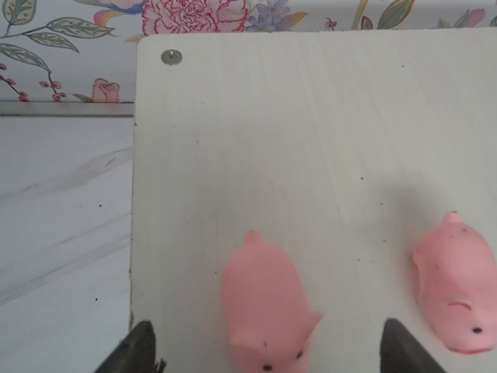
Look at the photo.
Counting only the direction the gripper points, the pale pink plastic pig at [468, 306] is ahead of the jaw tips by 0.9 in.
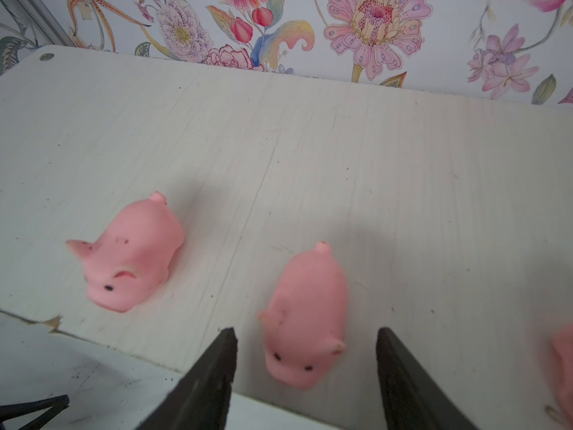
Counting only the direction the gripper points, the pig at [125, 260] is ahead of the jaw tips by 0.8 in.
